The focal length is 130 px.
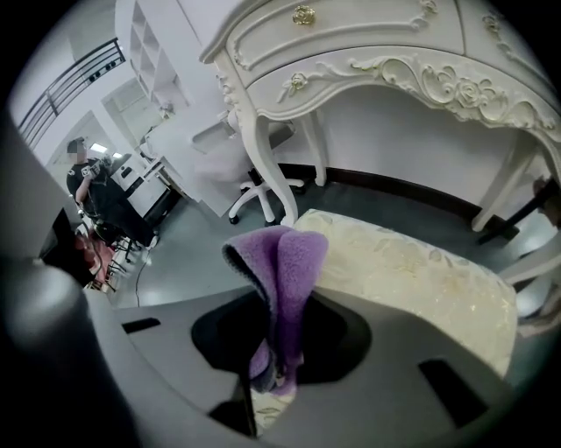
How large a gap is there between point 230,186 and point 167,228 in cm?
111.6

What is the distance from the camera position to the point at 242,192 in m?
1.04

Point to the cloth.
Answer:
(285,262)

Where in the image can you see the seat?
(412, 281)

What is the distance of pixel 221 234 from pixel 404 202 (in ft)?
3.80

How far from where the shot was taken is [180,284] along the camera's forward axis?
76.6cm

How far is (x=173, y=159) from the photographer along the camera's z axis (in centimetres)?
61.2

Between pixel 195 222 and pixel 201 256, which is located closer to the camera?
pixel 201 256

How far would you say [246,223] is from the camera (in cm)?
85.4

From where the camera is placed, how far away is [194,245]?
3.088 feet

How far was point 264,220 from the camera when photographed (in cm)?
81.3

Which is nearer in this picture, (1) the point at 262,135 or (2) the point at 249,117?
(2) the point at 249,117

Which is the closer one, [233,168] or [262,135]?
[262,135]

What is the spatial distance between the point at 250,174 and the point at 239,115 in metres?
0.47

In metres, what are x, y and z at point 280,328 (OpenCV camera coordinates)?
(-0.002, 0.083, 0.084)

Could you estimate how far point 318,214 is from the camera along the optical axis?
16.7 centimetres

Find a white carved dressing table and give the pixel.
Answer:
(376, 52)

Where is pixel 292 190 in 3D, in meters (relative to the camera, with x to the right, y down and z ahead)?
(0.058, -0.202, 0.882)

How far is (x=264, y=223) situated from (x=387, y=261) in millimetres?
730

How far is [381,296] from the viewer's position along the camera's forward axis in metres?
0.09
